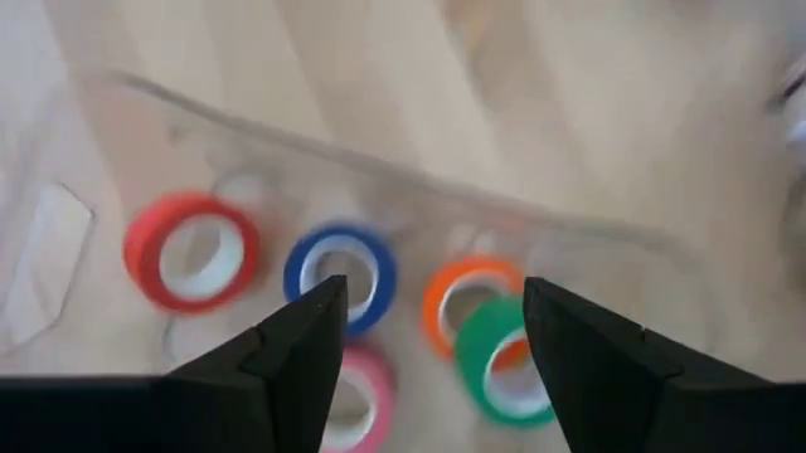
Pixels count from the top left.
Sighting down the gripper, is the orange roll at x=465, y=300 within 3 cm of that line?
No.
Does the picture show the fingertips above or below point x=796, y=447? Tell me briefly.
In the picture, the fingertips are above point x=796, y=447.
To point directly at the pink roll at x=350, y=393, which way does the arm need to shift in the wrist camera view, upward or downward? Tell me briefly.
Down, toward the pink roll at x=350, y=393.
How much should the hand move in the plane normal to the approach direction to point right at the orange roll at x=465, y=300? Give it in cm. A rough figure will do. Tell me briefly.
Move 2 cm right and 6 cm down.
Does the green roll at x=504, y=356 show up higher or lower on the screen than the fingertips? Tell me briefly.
The green roll at x=504, y=356 is lower in the photo.
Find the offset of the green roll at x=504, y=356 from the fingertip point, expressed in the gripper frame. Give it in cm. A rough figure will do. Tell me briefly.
4 cm right, 7 cm down and 6 cm forward, gripper frame.
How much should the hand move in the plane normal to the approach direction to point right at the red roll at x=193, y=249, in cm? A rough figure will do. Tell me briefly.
It's 14 cm left and 5 cm down.
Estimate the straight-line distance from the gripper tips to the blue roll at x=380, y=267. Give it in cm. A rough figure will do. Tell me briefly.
Roughly 11 cm.
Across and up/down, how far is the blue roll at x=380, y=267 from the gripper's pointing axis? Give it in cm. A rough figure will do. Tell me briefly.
Shift 2 cm left and 4 cm down.
